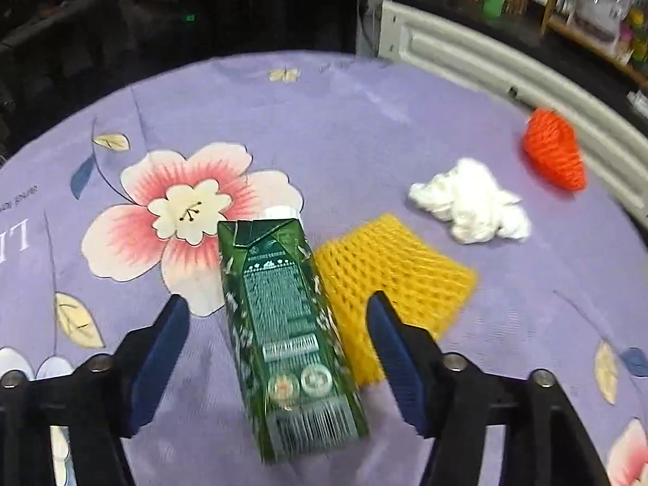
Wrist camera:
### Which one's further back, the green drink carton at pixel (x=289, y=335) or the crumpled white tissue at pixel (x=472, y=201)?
crumpled white tissue

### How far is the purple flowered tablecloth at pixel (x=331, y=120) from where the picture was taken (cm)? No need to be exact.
30

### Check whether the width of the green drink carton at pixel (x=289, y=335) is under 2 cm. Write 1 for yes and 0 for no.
0

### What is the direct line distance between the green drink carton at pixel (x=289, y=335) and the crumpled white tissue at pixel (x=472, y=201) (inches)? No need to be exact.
6

